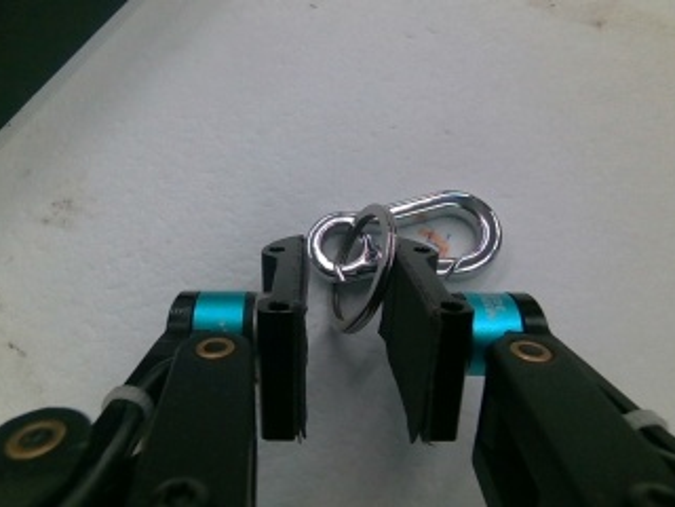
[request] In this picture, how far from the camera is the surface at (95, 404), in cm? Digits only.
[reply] 11.1
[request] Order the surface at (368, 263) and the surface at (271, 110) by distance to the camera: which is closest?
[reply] surface at (368, 263)
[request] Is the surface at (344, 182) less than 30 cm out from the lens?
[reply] Yes.
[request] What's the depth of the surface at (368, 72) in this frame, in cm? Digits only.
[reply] 14.5
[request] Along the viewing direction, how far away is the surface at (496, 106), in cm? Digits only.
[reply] 13.9
